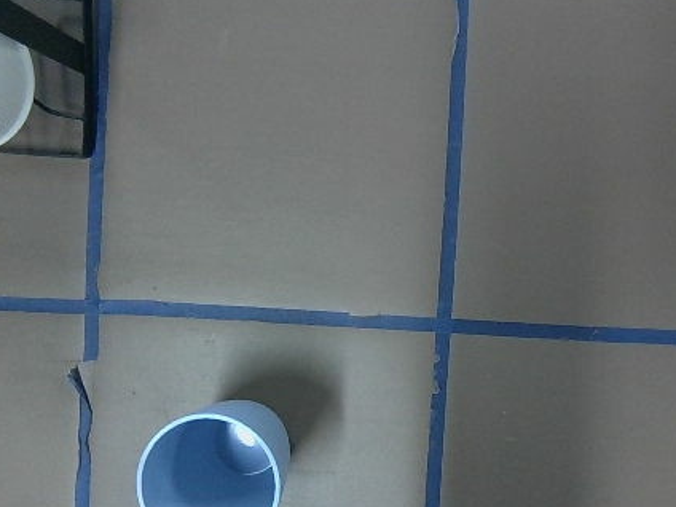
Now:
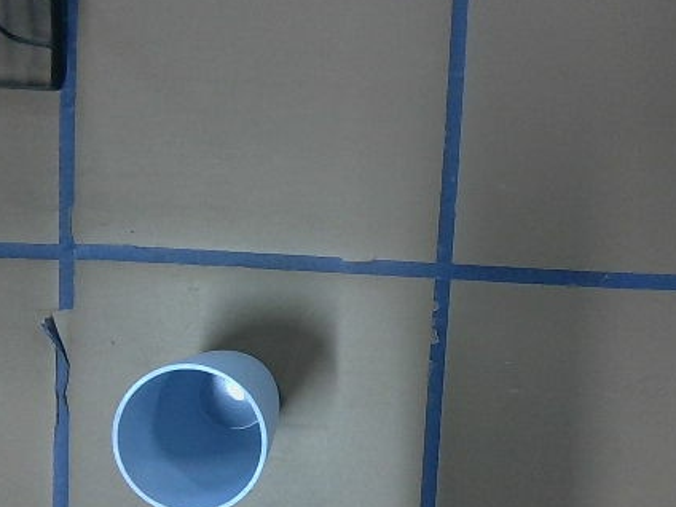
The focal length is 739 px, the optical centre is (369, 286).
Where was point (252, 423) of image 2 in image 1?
[265, 468]
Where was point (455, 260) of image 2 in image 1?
[454, 315]
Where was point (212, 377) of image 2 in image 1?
[228, 425]
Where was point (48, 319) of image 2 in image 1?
[73, 370]
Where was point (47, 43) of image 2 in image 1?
[79, 116]
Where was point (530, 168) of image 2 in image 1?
[523, 230]
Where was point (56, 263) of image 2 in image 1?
[82, 317]
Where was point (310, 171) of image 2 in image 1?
[319, 232]
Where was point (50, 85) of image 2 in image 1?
[81, 153]
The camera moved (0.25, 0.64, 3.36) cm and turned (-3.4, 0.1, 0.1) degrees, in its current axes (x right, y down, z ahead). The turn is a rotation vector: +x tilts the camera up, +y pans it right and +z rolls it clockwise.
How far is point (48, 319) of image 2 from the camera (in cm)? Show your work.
In image 1: (73, 370)
Lens distortion: small
Without the rotation = (73, 370) rotated by (3.4, -0.1, -0.1) degrees = (73, 326)
Disparity in x = 73 − 48 = 25 px
Pixels from centre = 73 − 369 = -296 px
Depth = (focal length × move right − pixels from centre × move ahead) / disparity = (739 × 0.25 − (-296) × 3.36) / 25 = (184.75 − (-994.56)) / 25 = 1179.31 / 25 = 47.2 cm
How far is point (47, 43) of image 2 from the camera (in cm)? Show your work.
In image 1: (79, 116)
Lens distortion: small
Without the rotation = (79, 116) rotated by (3.4, -0.1, -0.1) degrees = (73, 70)
Disparity in y = 70 − 43 = 27 px
Pixels from centre = 70 − 286 = -216 px
Depth = (focal length × move down − pixels from centre × move ahead) / disparity = (739 × 0.64 − (-216) × 3.36) / 27 = (472.96 − (-725.76)) / 27 = 1198.72 / 27 = 44.4 cm
